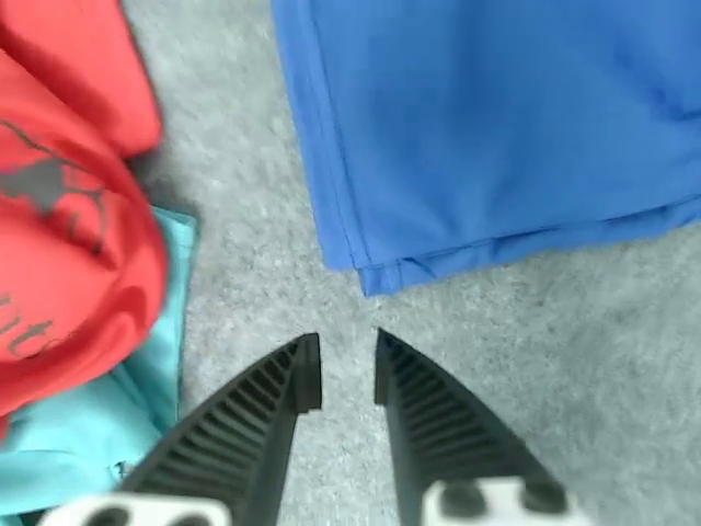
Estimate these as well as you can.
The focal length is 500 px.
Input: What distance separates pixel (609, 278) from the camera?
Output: Around 21.3 cm.
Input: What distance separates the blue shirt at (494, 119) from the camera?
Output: Around 18.8 cm.
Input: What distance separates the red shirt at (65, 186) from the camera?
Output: Around 16.7 cm.
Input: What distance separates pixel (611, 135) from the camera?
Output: Around 18.8 cm.
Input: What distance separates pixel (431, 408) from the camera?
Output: Around 10.0 cm.
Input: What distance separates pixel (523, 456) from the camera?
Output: Around 8.5 cm.
